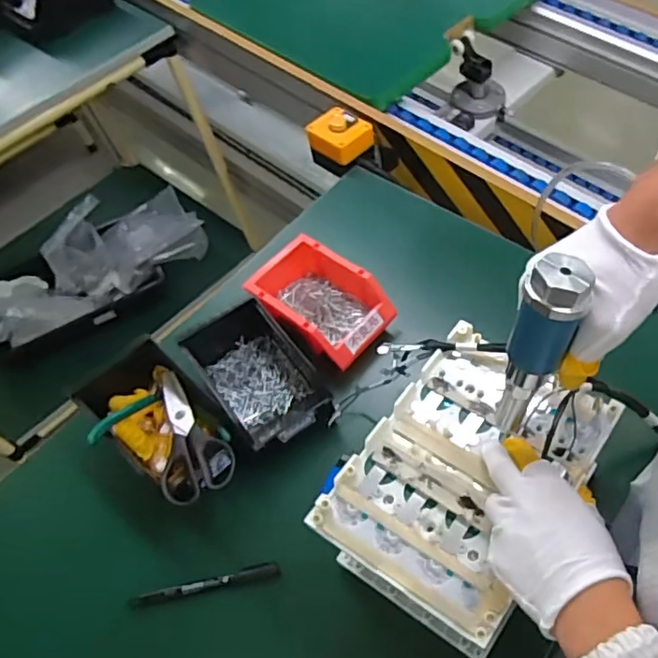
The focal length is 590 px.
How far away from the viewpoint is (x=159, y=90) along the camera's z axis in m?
1.921

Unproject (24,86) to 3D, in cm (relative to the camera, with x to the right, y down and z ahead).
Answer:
(-58.4, -47.8, 140.7)

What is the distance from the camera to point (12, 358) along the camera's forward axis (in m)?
1.879

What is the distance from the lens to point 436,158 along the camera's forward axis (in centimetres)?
95.9

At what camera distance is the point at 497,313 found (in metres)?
0.857

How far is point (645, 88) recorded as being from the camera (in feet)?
3.674

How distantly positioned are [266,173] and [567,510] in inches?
55.92

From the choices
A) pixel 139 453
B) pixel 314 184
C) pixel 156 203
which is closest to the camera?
pixel 139 453

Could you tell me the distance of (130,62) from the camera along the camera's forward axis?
1.415 m

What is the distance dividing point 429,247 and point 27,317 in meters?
1.214

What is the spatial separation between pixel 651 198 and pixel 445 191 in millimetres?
663

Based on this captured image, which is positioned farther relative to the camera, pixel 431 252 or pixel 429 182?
pixel 429 182

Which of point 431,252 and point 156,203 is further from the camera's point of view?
point 156,203

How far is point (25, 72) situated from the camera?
1.414m

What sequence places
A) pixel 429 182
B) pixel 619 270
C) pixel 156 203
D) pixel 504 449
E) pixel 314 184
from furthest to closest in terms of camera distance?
pixel 156 203, pixel 314 184, pixel 429 182, pixel 504 449, pixel 619 270

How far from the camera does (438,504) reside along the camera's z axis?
1.561 ft

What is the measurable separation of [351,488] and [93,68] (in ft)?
4.031

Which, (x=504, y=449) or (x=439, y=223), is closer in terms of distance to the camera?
(x=504, y=449)

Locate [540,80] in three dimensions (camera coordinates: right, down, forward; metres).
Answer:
(0.485, -0.555, 1.308)

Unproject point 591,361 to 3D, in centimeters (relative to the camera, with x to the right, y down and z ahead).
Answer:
(17.6, 2.2, 36.7)

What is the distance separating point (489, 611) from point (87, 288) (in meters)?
1.692

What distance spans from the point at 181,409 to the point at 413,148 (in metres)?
0.567

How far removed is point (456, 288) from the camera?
0.874m
